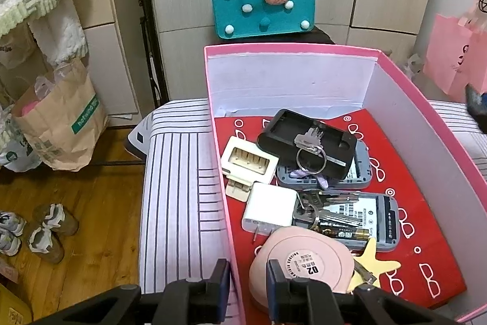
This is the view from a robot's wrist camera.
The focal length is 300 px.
The width across the white charger at (269,210) works out to 4.1 centimetres.
Comparing the pink paper bag at (459,57) with the white charger at (269,210), the nearer to the camera is the white charger.
Between the black tray at (283,129) and the pink box at (459,157), the nearer to the camera turns out to be the pink box.
